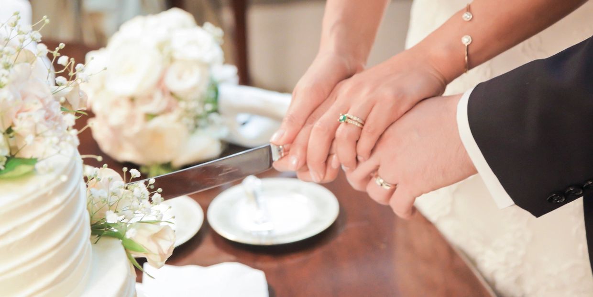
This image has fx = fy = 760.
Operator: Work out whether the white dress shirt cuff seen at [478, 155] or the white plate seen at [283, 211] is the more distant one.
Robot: the white plate
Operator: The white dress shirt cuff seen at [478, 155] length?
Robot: 0.115 meters
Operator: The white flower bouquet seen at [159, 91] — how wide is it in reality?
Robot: 0.244 meters
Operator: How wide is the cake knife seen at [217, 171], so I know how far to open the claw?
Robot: 0.028 meters
